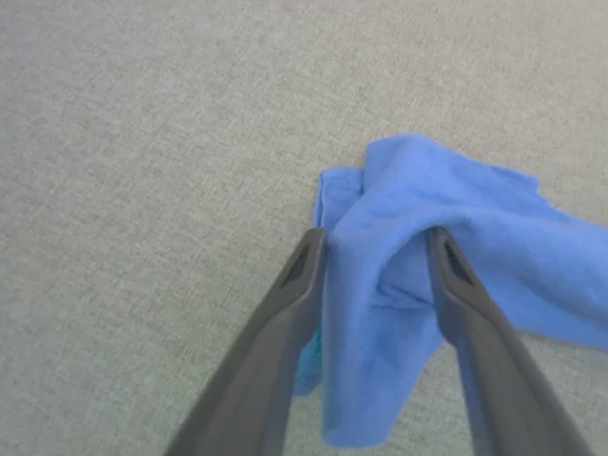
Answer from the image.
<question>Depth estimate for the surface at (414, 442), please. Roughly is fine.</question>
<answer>13 centimeters</answer>
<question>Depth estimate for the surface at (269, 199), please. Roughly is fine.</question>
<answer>16 centimeters</answer>
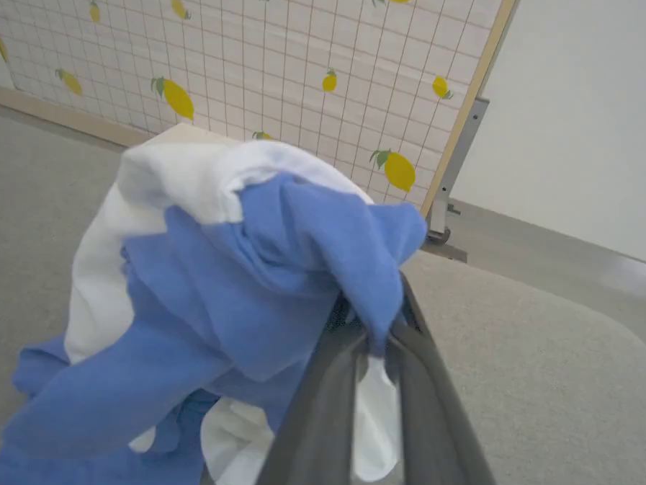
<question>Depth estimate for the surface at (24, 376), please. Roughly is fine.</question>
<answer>22 centimeters</answer>
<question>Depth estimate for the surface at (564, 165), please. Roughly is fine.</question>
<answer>84 centimeters</answer>
